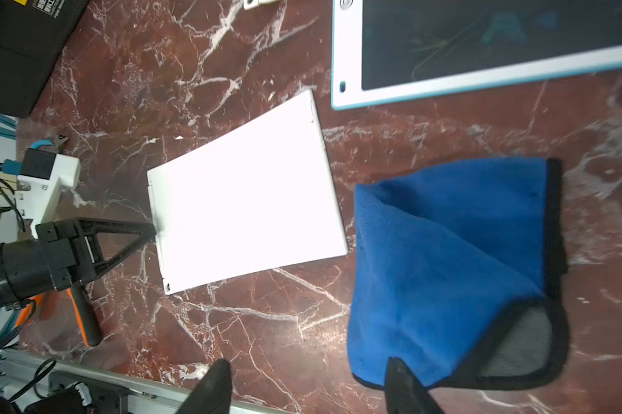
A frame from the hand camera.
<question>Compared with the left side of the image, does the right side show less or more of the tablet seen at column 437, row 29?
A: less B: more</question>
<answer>B</answer>
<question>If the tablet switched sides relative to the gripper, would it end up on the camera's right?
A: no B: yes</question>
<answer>A</answer>
